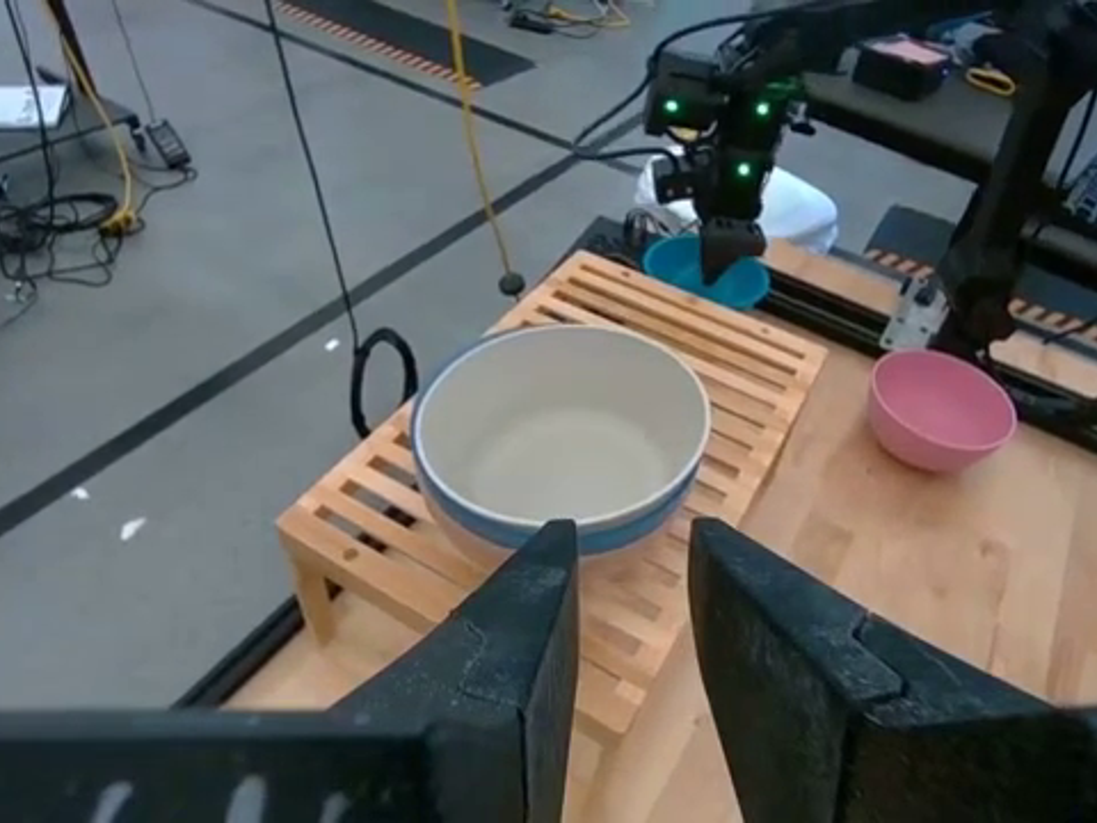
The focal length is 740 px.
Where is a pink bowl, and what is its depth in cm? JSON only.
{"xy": [940, 410], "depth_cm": 80.9}
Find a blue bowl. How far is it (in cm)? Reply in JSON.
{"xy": [670, 261], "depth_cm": 94.6}
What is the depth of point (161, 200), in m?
2.510
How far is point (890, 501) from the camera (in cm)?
75.2
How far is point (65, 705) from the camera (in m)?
1.332
